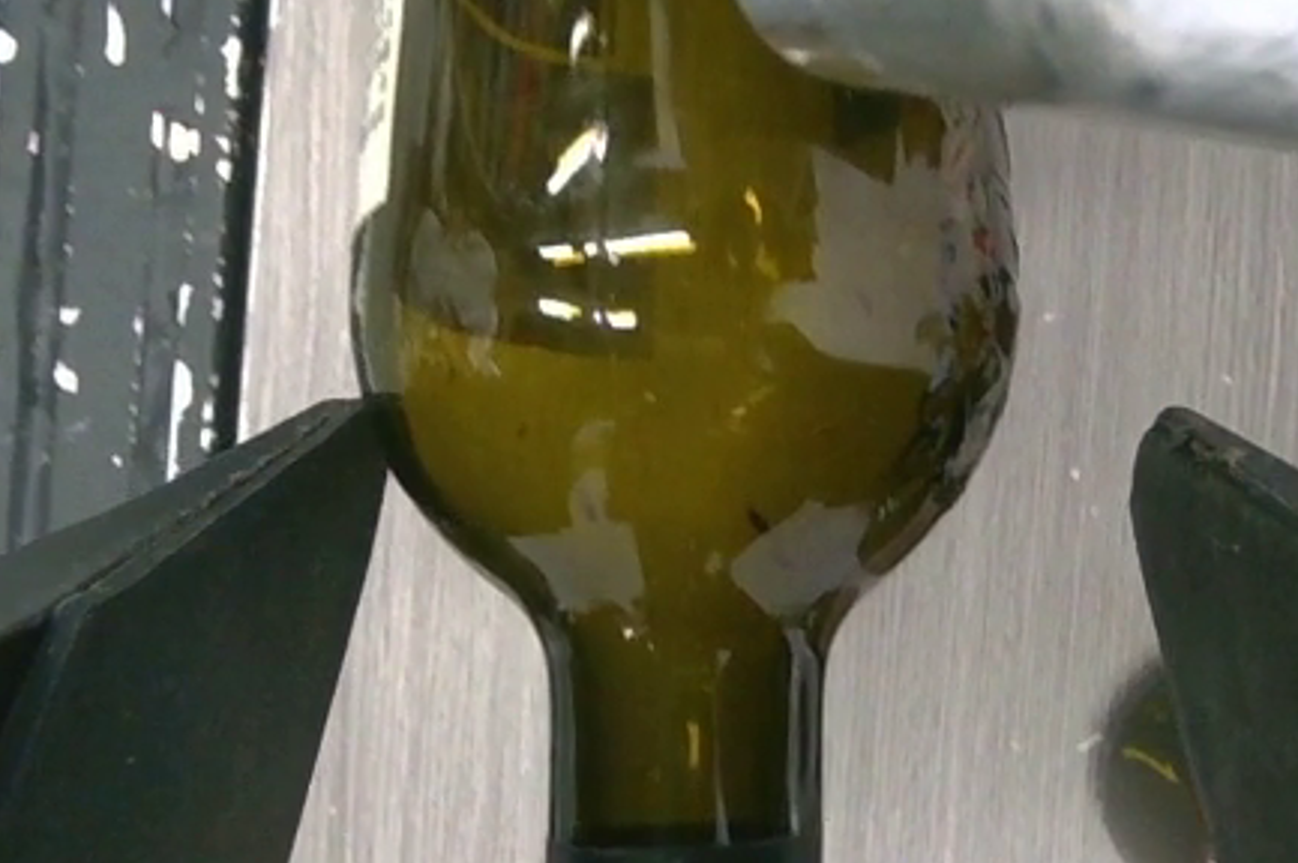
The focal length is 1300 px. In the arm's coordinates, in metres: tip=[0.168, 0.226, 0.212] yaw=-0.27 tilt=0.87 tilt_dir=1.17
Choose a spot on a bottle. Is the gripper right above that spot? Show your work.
Bottle: pixel (687, 250)
Spot straight below the gripper: (746, 430)
Gap right in the picture ≈ -0.010 m
Gap up in the picture ≈ 0.020 m
Picture right, in the arm's axes = (cos(yaw), sin(yaw)) = (cos(-0.27), sin(-0.27)) = (0.964, -0.267)
Picture up, in the arm's axes = (-sin(yaw), cos(yaw)) = (0.267, 0.964)
Move = gap right * picture right + gap up * picture up = -0.010 * (0.964, -0.267) + 0.020 * (0.267, 0.964) = (-0.004, 0.022) m
Target = tip + move = (0.168, 0.226) + (-0.004, 0.022) = (0.164, 0.248) m
Distance to move = sqrt((-0.004)^2 + 0.022^2) = 0.022 m
Lined up (within 0.02 m)? 0.022 >= 0.02, so no
